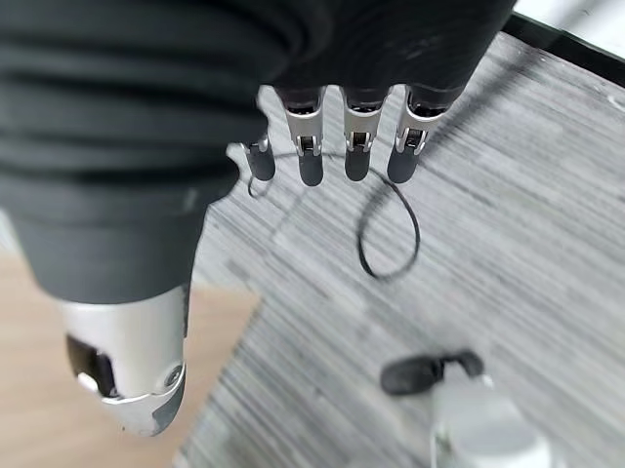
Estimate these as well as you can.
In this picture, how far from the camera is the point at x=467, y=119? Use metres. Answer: Approximately 0.675 m.
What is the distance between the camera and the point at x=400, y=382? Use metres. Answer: Approximately 0.590 m.
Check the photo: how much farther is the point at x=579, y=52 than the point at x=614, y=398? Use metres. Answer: Approximately 0.098 m.
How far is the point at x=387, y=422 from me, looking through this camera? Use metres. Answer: Approximately 0.590 m.
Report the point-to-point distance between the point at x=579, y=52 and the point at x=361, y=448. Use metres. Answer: Approximately 0.897 m.
